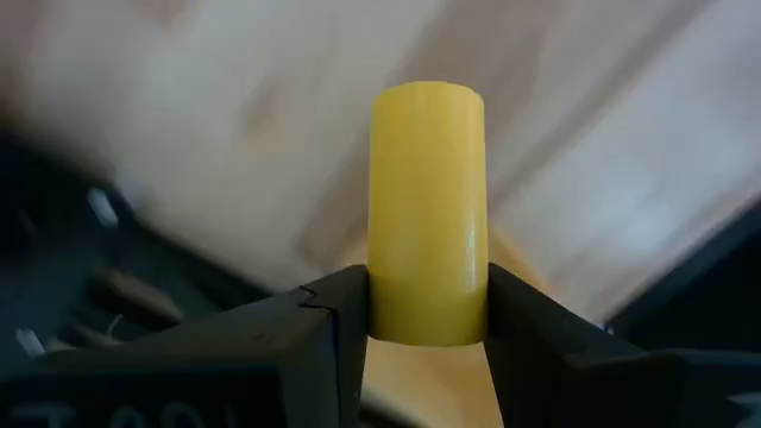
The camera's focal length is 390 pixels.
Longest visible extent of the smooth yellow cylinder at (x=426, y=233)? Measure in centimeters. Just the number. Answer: 6.1
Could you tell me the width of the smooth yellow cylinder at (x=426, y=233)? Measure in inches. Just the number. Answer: 1.1
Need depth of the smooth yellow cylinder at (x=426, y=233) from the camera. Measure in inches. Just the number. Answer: 3.5
